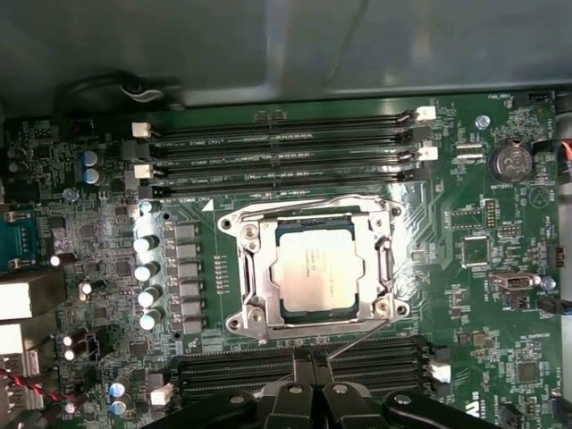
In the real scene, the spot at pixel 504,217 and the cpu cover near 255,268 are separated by 14.5 centimetres, point to point.
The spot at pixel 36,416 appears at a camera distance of 18.3 centimetres.
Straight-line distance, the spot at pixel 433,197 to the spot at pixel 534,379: 12.5 centimetres.
